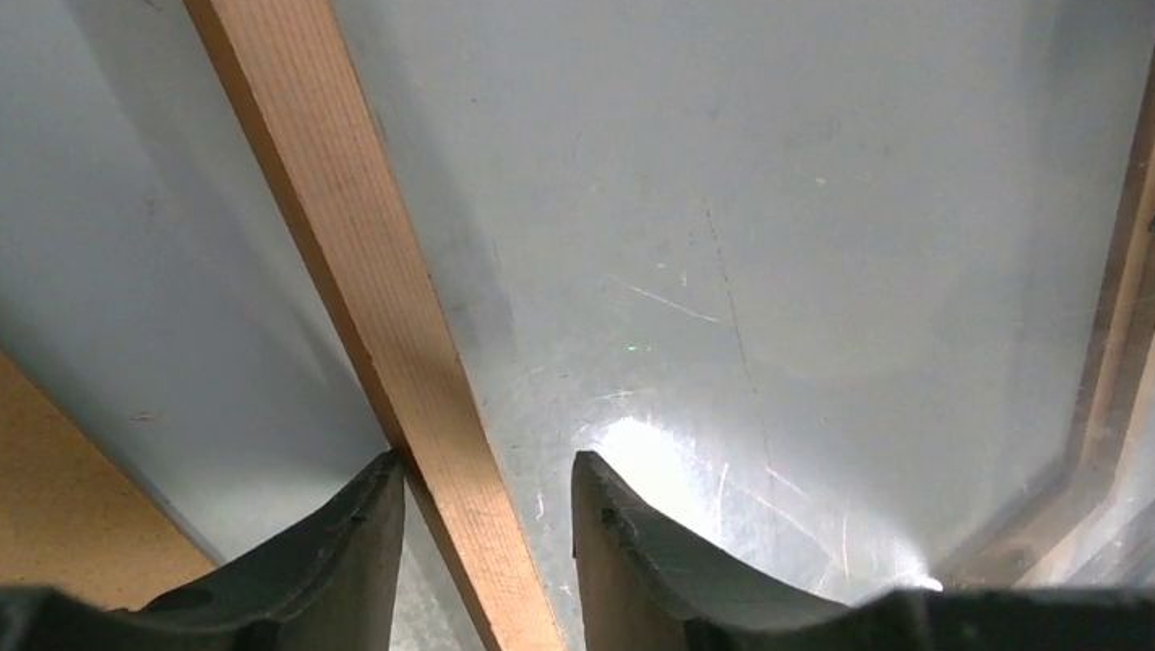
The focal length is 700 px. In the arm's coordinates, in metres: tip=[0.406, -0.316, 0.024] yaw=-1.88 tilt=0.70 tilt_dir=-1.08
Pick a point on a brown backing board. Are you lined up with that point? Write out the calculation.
Brown backing board: at (2, 504)
Going straight down, the gripper lands at: (474, 456)
Error right in the image ≈ -0.086 m
Error up in the image ≈ 0.012 m (as if seen from straight overhead; perspective puts the point's pixel below the landing spot)
Image right, in the arm's axes = (cos(yaw), sin(yaw)) = (cos(-1.88), sin(-1.88)) = (-0.304, -0.953)
Image up, in the arm's axes = (-sin(yaw), cos(yaw)) = (0.953, -0.304)
Move = error right · image right + error up · image up = -0.086 · (-0.304, -0.953) + 0.012 · (0.953, -0.304) = (0.038, 0.078) m
New position = tip + move = (0.406, -0.316) + (0.038, 0.078) = (0.444, -0.238) m
Distance to move = √(0.038² + 0.078²) = 0.087 m
Lined up (within 0.02 m)? 0.087 ≥ 0.02, so no
